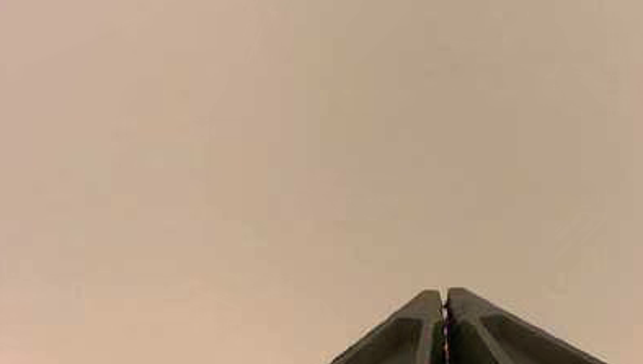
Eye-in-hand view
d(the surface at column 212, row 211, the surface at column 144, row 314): 9.4 centimetres
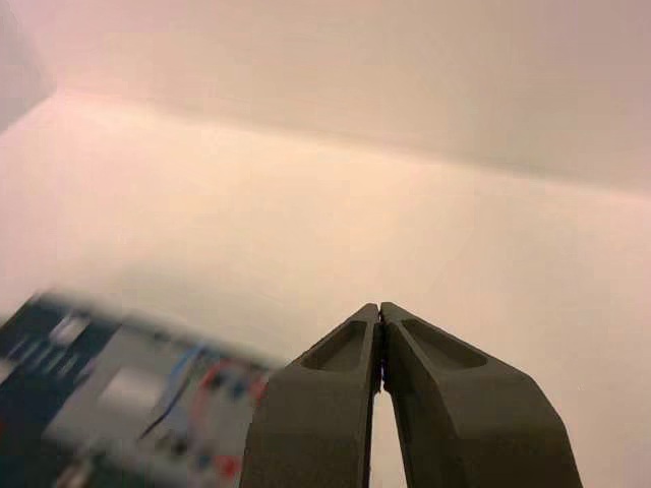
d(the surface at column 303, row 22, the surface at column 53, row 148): 51.0 centimetres
